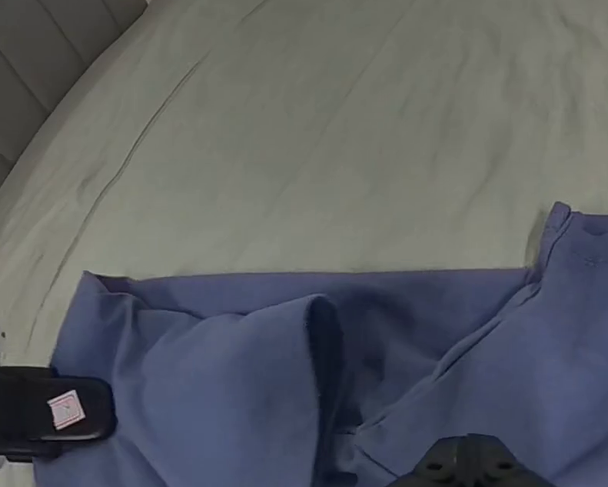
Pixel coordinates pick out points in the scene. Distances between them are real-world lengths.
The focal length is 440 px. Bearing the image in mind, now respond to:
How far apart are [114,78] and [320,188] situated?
0.617m

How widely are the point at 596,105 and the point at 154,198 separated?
35.7 cm

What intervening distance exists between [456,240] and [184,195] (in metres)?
0.235

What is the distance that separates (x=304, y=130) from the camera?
335mm

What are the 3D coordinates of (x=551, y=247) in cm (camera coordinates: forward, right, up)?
(17.8, 11.3, -0.1)

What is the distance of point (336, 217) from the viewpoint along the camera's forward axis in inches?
10.48

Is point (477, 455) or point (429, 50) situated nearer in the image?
point (477, 455)

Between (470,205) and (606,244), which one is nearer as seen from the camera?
(606,244)

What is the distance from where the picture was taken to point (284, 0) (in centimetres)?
55.7

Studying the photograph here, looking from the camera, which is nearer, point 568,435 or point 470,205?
point 568,435

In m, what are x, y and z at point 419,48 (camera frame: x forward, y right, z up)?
(0.338, 0.087, 0.166)

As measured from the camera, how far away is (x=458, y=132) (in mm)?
260

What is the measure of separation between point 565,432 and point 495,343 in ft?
0.160

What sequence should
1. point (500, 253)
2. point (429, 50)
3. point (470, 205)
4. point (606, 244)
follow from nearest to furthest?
1. point (606, 244)
2. point (500, 253)
3. point (470, 205)
4. point (429, 50)

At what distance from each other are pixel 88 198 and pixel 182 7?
1.812ft

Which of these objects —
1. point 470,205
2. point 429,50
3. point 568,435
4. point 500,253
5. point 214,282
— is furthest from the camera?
point 429,50

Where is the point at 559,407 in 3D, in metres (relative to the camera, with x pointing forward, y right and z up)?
(0.128, 0.087, -0.060)

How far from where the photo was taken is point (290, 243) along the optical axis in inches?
10.72

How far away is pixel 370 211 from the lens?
256 millimetres

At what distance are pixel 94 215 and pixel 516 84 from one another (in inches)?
16.07

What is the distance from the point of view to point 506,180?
8.75 inches

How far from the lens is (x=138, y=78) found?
2.082 ft

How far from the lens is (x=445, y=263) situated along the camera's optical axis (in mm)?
212
